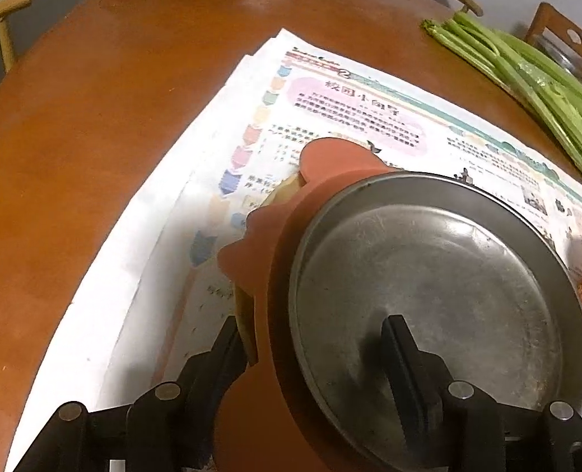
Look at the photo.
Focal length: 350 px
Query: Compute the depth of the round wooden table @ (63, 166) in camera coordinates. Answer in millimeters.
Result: From the viewpoint of this photo, the round wooden table @ (63, 166) is 156mm away.
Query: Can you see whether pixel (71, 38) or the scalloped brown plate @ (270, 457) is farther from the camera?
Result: Of pixel (71, 38) and the scalloped brown plate @ (270, 457), the camera is farther from pixel (71, 38).
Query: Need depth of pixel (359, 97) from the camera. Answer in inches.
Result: From the viewpoint of this photo, pixel (359, 97) is 9.7in away.
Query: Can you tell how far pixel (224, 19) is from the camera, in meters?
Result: The z-distance from the camera to pixel (224, 19) is 0.266m.
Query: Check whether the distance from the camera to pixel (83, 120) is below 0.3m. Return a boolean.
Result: True
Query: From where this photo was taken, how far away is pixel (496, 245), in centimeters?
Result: The range from the camera to pixel (496, 245) is 15.2cm.
